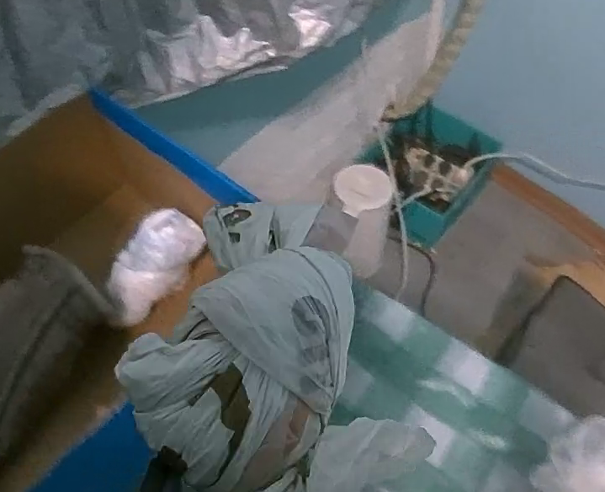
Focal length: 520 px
How far is the cardboard box at x=67, y=221 from where the picture was taken, in cm? Return JSON.
Answer: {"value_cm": 40.9}
How far is the surface at x=416, y=160 from where the picture was taken, in cm? Return JSON.
Answer: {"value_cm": 127.8}
How far is the surface at x=72, y=407 from where the picture was taken, in cm? Return JSON.
Answer: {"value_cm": 31.7}
How far is the knotted pale cloth at x=261, y=373 from where the picture was taken, in cm? Return JSON.
Answer: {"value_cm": 9.6}
How far is the surface at x=542, y=311 from where the picture was taken, in cm? Return JSON.
Answer: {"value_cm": 86.6}
How far is the surface at x=35, y=74 from where the picture was taken, in cm? Return JSON.
Answer: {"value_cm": 43.4}
